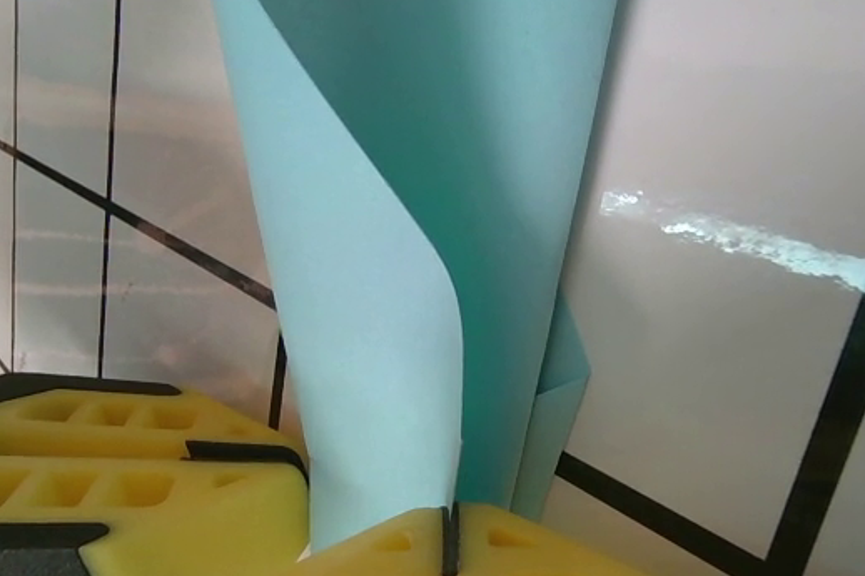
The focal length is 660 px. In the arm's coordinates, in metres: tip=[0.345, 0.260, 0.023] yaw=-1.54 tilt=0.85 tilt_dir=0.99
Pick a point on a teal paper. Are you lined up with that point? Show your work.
Teal paper: pixel (416, 40)
Going straight down, the gripper lands at: (504, 523)
Error right in the image ≈ 0.001 m
Error up in the image ≈ 0.069 m
Image right, in the arm's axes = (cos(yaw), sin(yaw)) = (cos(-1.54), sin(-1.54)) = (0.031, -1.000)
Image up, in the arm's axes = (-sin(yaw), cos(yaw)) = (1.000, 0.031)
Move = error right × image right + error up × image up = 0.001 × (0.031, -1.000) + 0.069 × (1.000, 0.031) = (0.069, 0.001) m
Target = tip + move = (0.345, 0.260) + (0.069, 0.001) = (0.414, 0.261) m
Length of the move = √(0.069² + 0.001²) = 0.069 m
Lined up (within 0.02 m)? 0.069 ≥ 0.02, so no
